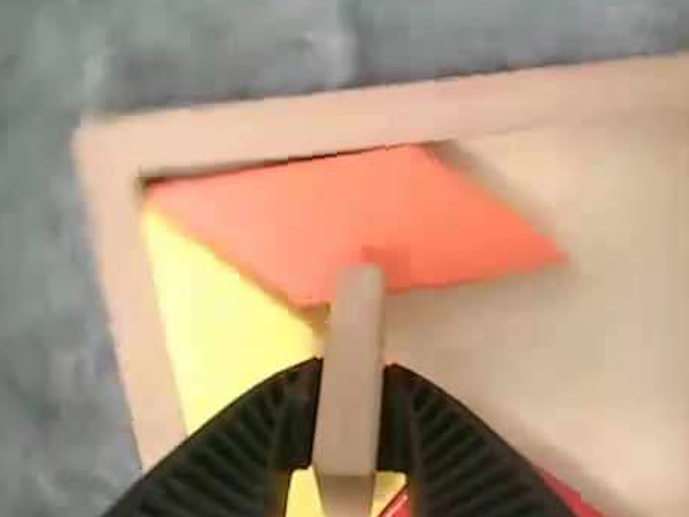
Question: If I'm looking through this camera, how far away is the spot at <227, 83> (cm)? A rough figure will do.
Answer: About 14 centimetres

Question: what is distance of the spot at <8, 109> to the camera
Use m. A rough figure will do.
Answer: About 0.14 metres

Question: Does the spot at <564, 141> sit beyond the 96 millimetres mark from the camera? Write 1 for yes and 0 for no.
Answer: 1

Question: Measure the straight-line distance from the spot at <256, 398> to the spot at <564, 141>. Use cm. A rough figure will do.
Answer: About 8 centimetres

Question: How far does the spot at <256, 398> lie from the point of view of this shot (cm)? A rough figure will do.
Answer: About 12 centimetres

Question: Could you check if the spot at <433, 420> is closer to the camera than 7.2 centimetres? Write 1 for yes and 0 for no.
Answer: 0

